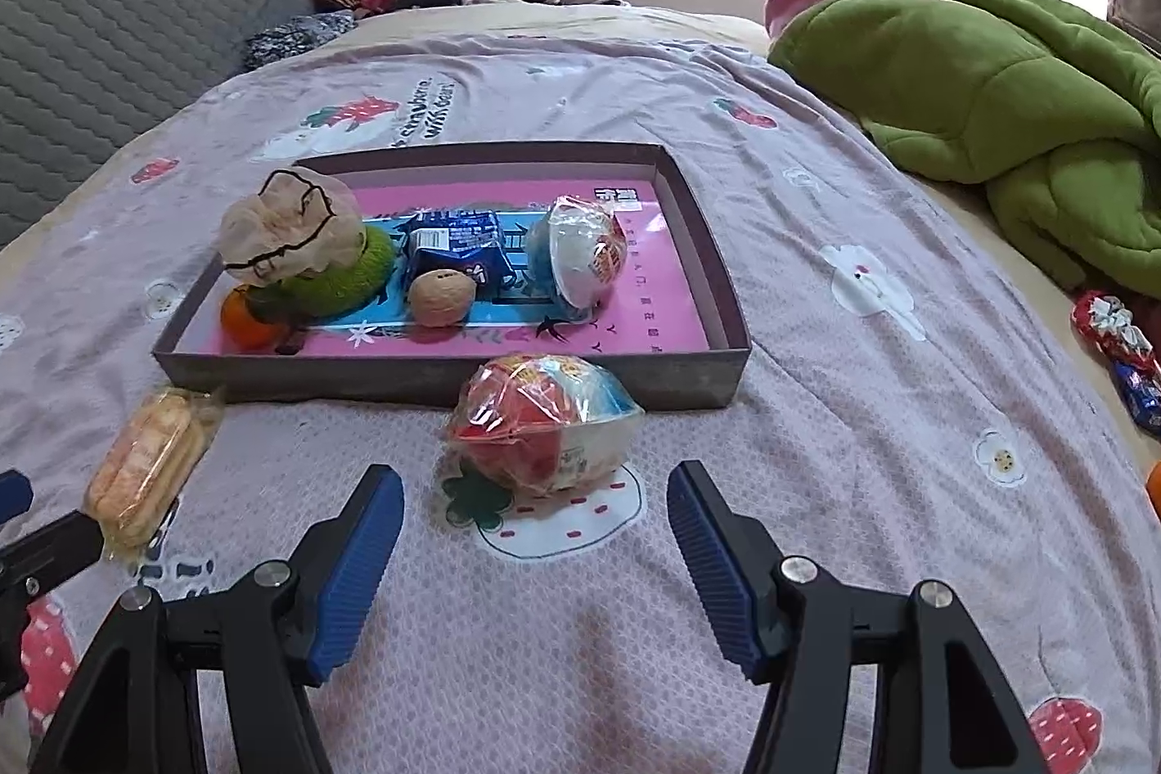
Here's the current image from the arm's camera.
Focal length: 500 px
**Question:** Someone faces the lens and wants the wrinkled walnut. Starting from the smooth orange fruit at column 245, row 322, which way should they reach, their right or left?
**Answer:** Left.

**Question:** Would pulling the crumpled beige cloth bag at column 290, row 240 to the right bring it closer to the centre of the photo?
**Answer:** Yes.

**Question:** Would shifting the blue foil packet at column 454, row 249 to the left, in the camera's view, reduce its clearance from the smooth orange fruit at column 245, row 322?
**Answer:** Yes.

